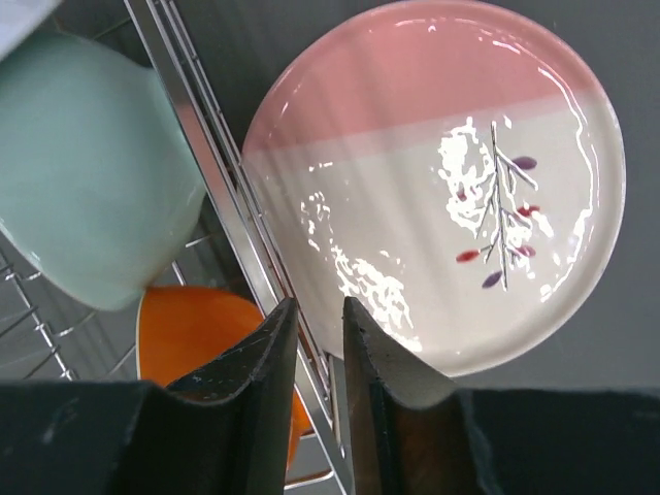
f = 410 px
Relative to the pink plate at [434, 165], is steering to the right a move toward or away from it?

toward

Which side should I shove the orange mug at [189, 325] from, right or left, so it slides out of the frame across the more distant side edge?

left

